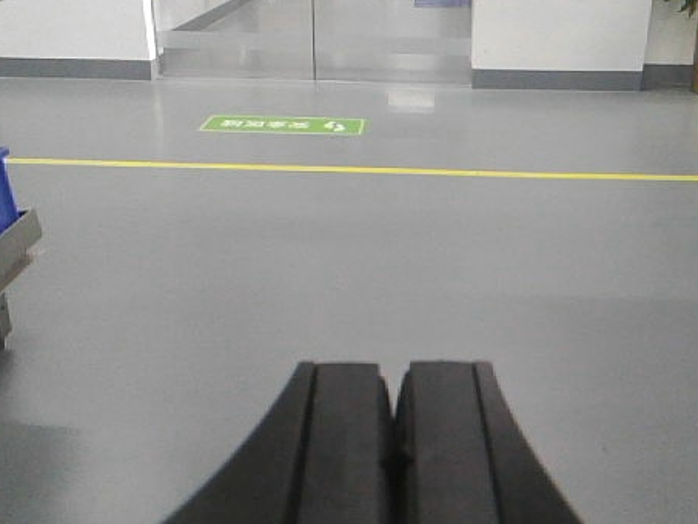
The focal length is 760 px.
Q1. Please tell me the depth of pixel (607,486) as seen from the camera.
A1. Around 1.430 metres

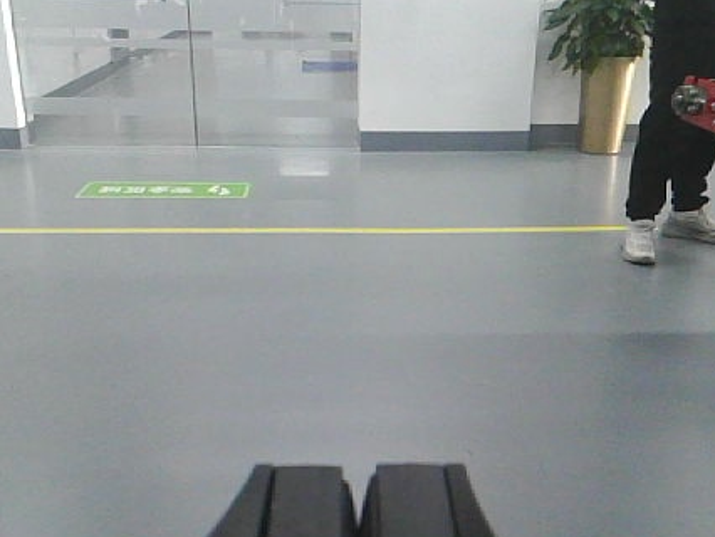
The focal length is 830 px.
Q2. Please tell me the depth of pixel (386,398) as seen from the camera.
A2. Around 2.031 metres

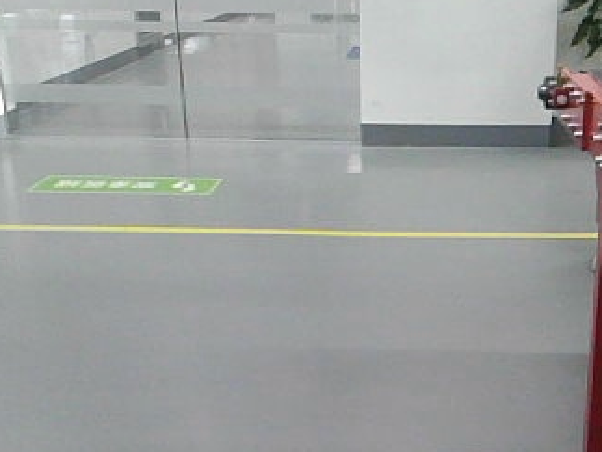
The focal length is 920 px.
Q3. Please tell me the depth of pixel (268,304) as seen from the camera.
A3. Around 2.631 metres

